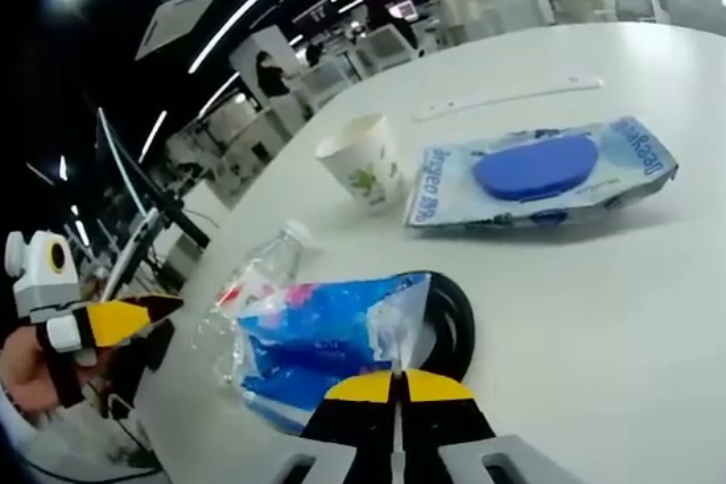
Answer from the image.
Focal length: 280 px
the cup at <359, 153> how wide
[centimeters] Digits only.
6
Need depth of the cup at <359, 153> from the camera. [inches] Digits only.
9
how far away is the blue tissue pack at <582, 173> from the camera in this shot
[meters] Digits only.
0.16
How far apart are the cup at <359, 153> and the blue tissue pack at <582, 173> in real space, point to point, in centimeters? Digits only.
18
